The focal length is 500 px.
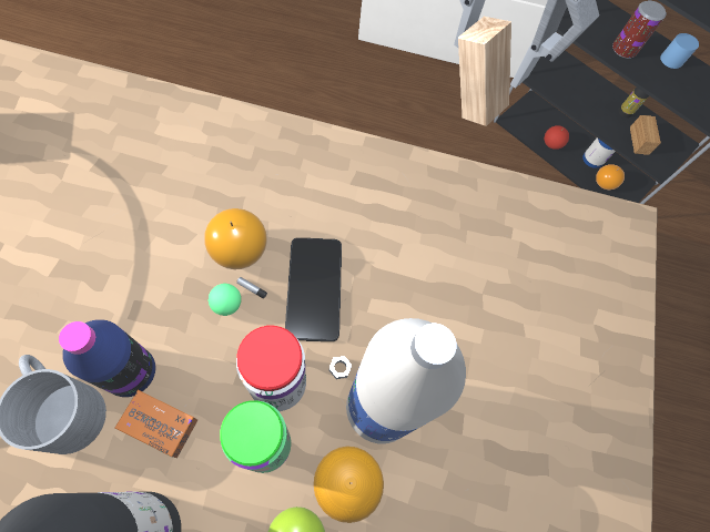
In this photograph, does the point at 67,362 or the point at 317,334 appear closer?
the point at 67,362

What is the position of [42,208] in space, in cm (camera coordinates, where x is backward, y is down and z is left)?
(-71.7, -8.3, 45.3)

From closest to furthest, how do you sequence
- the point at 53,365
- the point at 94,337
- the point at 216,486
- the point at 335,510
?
the point at 94,337
the point at 335,510
the point at 216,486
the point at 53,365

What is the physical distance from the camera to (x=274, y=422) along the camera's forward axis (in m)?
0.480

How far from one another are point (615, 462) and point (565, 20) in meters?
1.182

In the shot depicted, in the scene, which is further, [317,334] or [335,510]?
[317,334]

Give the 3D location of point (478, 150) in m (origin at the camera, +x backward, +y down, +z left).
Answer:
(-1.673, -0.382, -0.407)

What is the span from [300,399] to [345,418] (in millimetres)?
62

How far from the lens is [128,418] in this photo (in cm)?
58.6

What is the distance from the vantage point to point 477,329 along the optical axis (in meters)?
0.695

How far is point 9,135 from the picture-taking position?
762mm

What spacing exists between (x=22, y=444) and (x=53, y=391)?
0.300ft

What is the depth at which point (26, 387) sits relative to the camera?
1.837 feet

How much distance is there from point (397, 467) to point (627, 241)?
0.483 meters

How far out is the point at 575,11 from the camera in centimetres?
38.2

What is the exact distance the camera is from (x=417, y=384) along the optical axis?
0.384 metres

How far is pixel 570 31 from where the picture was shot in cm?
39.5
